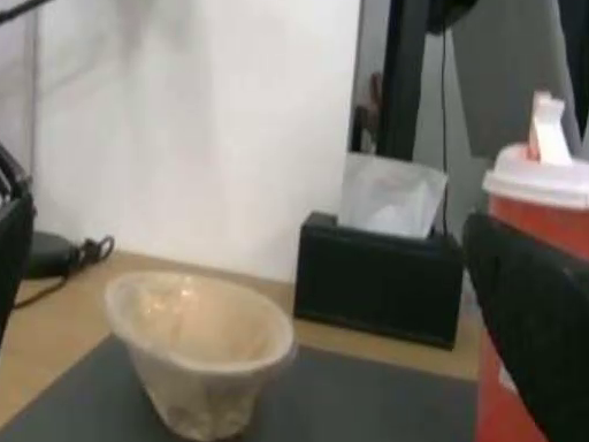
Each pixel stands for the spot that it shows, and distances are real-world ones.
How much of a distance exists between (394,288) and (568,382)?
0.620 metres

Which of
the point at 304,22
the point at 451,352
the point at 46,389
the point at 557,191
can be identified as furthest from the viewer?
the point at 304,22

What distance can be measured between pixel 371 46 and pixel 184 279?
2321 mm

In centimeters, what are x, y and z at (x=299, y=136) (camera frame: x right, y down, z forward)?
(0.3, -9.8, 87.6)

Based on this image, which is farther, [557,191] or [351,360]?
[351,360]

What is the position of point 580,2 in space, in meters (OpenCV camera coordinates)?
(0.837, -0.488, 1.829)

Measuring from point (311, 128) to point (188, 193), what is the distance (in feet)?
0.697

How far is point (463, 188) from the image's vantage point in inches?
110.08

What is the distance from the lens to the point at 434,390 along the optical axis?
23.24 inches

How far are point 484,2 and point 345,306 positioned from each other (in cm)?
143.6

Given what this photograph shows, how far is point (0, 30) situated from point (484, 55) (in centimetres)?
157.3

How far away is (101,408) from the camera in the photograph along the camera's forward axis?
44.7cm

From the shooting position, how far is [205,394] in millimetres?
397

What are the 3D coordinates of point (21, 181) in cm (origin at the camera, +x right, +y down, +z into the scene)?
(-39.5, -4.4, 75.6)

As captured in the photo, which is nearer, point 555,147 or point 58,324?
point 555,147

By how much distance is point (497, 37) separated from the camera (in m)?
1.911

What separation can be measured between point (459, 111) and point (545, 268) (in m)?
2.773

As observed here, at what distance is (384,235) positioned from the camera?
0.738 metres

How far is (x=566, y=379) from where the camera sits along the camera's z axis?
0.108 metres

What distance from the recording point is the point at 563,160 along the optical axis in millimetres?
419

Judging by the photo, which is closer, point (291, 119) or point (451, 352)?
point (451, 352)

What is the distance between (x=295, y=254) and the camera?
89.0 centimetres

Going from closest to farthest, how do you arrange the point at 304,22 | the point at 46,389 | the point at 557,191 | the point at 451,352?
the point at 557,191 < the point at 46,389 < the point at 451,352 < the point at 304,22
